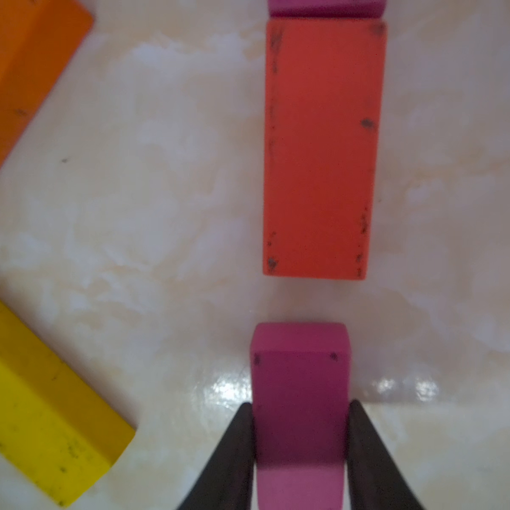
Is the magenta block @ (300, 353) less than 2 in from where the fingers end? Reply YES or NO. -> YES.
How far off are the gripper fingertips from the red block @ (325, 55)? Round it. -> 10 cm.
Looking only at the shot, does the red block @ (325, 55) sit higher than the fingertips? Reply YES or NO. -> YES.
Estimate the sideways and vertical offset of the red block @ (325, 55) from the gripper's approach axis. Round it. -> Right by 1 cm, up by 10 cm.
